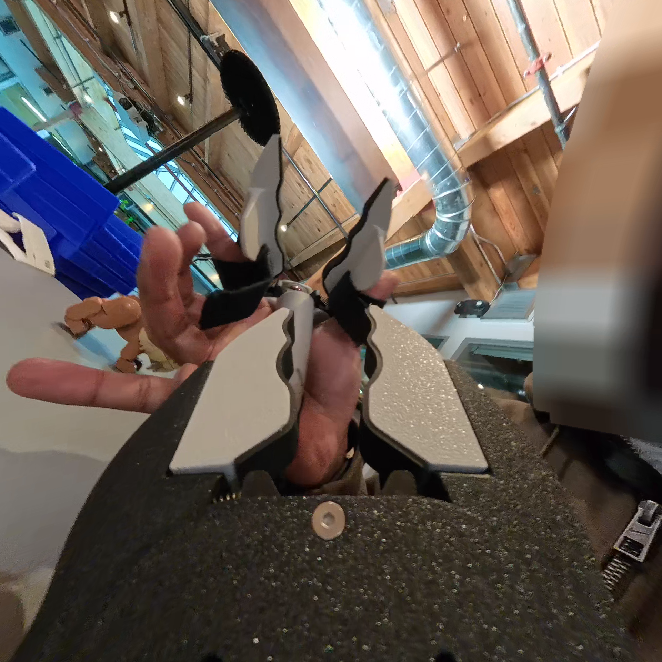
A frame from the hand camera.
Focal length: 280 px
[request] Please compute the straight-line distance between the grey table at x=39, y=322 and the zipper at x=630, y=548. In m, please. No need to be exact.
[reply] 0.5 metres.
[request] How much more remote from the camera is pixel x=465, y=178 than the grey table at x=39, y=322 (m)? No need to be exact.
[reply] 1.6 metres.
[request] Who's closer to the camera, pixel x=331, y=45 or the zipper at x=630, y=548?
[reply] The zipper at x=630, y=548.
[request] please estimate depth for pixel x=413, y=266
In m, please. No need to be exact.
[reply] 3.9 metres.
